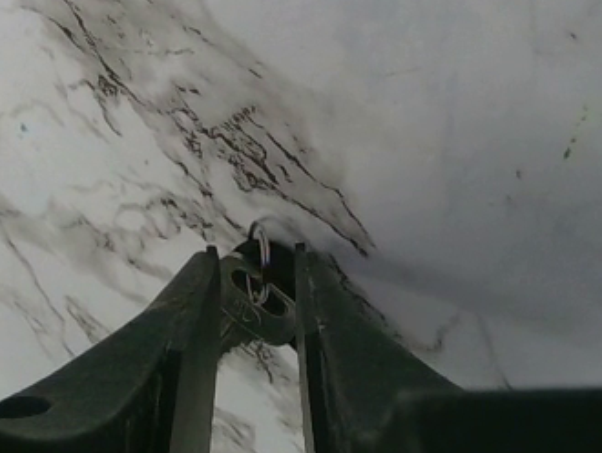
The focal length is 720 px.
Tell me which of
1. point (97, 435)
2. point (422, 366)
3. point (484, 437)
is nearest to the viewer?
point (484, 437)

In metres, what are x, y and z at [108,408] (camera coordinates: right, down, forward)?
(-0.020, 0.018, 0.074)

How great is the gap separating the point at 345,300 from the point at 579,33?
5.5cm

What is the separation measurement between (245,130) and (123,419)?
0.275ft

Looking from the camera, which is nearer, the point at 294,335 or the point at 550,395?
the point at 550,395

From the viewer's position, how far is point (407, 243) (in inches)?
5.66

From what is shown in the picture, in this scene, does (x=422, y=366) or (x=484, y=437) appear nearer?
(x=484, y=437)

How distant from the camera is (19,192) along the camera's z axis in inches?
7.43

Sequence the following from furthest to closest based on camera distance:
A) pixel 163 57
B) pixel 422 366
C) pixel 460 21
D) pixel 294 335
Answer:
pixel 294 335 > pixel 163 57 > pixel 460 21 > pixel 422 366

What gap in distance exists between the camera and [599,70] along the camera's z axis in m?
0.110

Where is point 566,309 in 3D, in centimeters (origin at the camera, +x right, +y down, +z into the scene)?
(5.0, 1.5, 13.7)

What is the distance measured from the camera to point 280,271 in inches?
6.35

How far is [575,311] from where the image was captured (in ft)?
0.447

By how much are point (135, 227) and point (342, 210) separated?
5.7 cm

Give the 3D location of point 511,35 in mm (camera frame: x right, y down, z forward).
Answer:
(34, -30, 113)

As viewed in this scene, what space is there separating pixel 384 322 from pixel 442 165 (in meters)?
0.043

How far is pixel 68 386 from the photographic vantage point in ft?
0.271

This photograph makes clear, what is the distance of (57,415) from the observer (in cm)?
7.1

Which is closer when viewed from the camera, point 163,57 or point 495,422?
point 495,422

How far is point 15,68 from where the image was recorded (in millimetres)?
164

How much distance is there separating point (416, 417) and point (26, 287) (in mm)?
195

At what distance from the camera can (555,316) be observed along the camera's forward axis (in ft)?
0.455

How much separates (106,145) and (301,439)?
9.2 cm
